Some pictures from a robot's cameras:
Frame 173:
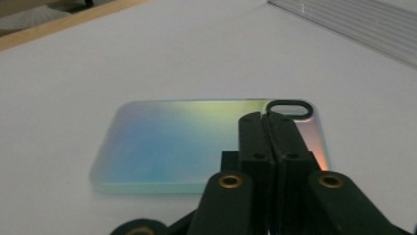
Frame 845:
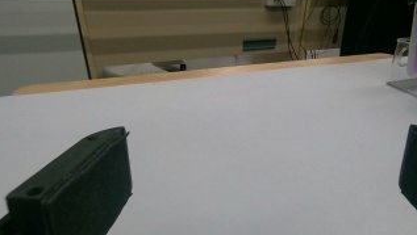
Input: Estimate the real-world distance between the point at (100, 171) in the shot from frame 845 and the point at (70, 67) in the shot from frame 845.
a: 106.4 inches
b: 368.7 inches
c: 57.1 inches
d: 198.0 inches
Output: c
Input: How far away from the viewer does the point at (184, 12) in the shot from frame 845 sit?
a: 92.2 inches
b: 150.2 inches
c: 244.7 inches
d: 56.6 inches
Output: d
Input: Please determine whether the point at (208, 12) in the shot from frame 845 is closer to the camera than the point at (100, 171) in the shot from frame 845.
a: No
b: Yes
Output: a
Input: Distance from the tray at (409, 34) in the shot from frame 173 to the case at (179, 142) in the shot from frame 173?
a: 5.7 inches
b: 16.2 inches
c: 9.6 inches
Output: c
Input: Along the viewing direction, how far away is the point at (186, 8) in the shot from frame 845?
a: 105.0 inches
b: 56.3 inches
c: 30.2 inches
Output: b
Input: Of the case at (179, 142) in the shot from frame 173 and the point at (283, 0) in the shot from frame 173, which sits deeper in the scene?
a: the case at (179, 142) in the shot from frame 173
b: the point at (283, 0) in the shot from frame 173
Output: b
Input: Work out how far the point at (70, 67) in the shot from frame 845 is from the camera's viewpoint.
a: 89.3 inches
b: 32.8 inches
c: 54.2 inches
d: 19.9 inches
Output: c
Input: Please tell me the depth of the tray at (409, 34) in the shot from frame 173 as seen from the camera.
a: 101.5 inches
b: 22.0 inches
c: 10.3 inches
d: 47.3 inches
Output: c
